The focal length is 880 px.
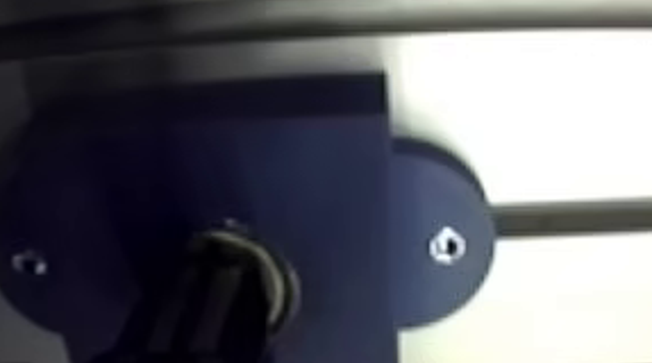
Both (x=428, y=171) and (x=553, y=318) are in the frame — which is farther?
(x=553, y=318)

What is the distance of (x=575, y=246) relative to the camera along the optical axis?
7.87 inches

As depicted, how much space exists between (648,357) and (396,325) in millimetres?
71

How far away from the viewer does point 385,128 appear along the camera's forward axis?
0.161 meters

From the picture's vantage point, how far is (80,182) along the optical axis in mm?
170

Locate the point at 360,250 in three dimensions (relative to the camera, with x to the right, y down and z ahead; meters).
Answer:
(0.007, 0.014, 0.173)

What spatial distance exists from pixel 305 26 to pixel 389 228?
0.047 meters

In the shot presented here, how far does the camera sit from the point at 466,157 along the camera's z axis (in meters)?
0.191

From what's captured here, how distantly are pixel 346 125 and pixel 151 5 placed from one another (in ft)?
0.168

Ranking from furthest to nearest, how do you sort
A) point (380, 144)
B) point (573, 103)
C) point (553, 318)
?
point (553, 318) → point (573, 103) → point (380, 144)

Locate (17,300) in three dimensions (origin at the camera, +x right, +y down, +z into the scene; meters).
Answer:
(-0.074, 0.028, 0.199)

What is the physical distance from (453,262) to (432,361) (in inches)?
1.49

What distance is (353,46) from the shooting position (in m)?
0.181

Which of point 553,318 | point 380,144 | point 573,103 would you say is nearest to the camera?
point 380,144

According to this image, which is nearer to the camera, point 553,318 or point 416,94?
point 416,94

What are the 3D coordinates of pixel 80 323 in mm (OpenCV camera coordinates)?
(-54, 31, 183)

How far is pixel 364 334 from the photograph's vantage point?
0.181m

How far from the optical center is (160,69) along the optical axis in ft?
0.605

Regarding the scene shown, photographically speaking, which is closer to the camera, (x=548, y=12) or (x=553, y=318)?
(x=548, y=12)

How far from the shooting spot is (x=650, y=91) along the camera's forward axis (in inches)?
7.17

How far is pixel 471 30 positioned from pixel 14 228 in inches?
4.37

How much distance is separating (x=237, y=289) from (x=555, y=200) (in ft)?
0.252

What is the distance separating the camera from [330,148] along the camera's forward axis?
16.4 cm
